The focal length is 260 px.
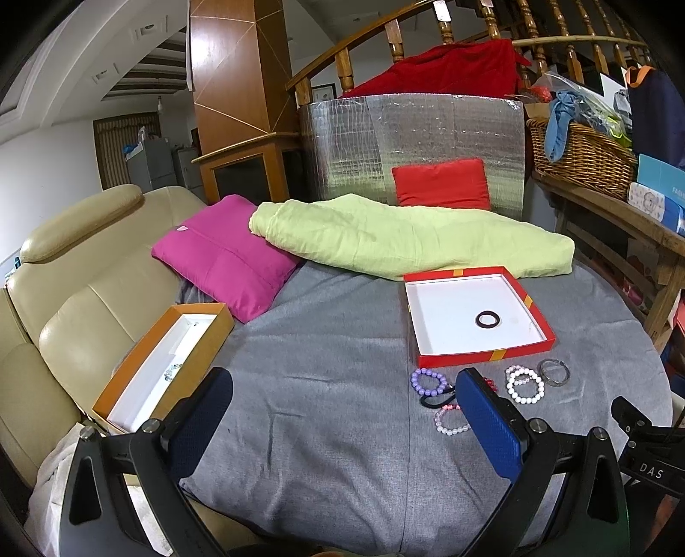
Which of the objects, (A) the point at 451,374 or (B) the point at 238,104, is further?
(B) the point at 238,104

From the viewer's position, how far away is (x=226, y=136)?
0.902 metres

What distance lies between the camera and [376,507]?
0.763 ft

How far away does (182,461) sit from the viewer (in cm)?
6.0

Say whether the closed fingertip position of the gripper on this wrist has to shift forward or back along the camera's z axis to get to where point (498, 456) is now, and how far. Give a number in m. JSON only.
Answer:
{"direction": "back", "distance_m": 0.067}

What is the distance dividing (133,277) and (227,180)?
0.671 m

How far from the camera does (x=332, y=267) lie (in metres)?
0.703

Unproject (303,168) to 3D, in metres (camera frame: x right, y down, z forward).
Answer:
(-0.180, -0.586, 1.121)

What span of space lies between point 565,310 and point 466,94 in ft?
3.110

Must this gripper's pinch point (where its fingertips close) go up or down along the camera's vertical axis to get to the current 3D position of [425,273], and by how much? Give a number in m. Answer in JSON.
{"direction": "up", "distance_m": 0.082}

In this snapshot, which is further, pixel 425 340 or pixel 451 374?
pixel 425 340

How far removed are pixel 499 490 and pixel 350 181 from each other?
1206 millimetres

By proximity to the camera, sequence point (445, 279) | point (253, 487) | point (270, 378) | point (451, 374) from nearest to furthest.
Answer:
point (253, 487)
point (451, 374)
point (270, 378)
point (445, 279)

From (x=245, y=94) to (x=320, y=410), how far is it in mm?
1138

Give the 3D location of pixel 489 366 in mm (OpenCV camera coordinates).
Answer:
(240, 118, 367)

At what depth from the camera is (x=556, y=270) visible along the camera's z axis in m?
0.532

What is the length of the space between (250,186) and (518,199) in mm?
1201

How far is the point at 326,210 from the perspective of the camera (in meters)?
0.728

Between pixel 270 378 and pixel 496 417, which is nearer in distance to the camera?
pixel 496 417

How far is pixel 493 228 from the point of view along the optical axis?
0.636 metres

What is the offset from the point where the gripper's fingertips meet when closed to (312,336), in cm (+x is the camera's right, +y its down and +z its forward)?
(-5.8, 4.8, 37.2)

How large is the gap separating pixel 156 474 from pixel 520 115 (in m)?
1.306

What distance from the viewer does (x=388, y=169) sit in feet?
3.493

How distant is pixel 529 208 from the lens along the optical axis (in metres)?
0.982

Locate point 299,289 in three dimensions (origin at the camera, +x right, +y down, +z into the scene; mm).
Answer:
(-108, -10, 650)

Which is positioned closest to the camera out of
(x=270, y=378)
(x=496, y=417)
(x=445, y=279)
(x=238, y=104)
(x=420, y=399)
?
(x=496, y=417)

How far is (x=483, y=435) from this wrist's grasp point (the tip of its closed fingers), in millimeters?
77
